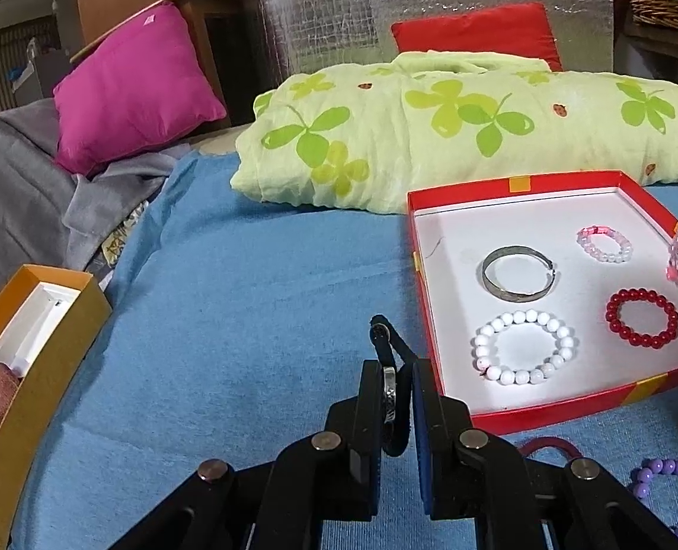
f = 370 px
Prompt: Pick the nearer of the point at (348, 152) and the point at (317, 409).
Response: The point at (317, 409)

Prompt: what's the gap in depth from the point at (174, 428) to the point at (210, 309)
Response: Around 10.6 centimetres

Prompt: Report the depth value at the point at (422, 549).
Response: Around 14.5 centimetres

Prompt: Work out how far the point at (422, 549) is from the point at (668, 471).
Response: Around 14.7 centimetres

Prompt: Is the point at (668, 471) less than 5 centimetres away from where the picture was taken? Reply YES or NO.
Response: NO

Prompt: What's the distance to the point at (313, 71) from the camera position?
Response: Around 92.4 centimetres

